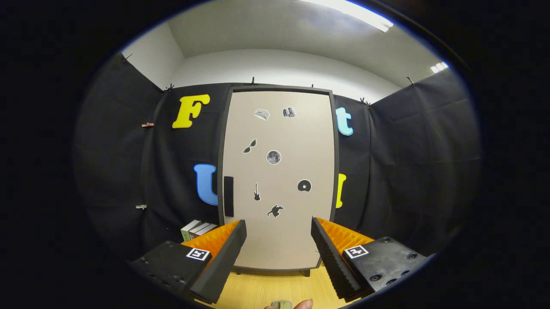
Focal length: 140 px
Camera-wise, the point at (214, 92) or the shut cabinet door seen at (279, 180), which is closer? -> the shut cabinet door seen at (279, 180)
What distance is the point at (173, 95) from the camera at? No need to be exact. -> 82 cm
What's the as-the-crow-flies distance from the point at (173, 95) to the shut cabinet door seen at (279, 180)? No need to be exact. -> 121 cm
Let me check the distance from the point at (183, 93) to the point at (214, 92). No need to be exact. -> 29 cm
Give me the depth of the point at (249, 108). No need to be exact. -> 43 cm
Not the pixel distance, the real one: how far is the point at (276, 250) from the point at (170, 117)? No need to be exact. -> 118 cm
